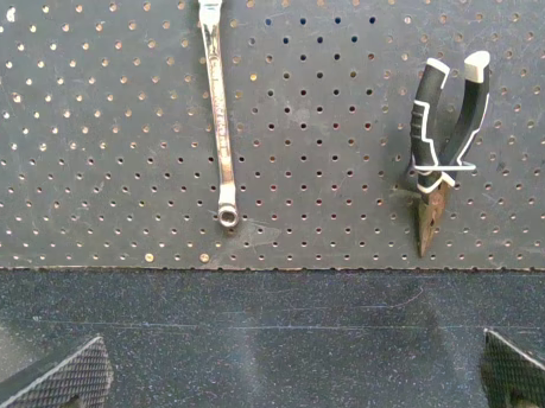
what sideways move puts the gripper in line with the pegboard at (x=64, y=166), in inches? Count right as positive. -8.2
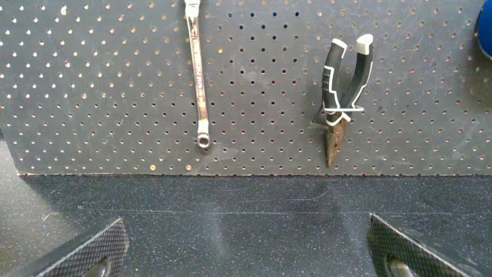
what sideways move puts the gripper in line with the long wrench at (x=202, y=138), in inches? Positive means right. -2.7
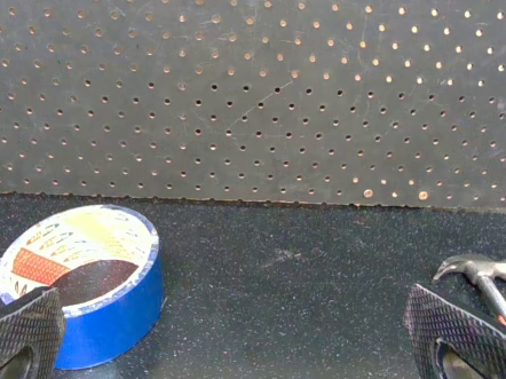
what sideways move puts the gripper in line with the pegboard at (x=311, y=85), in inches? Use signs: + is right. 2.3
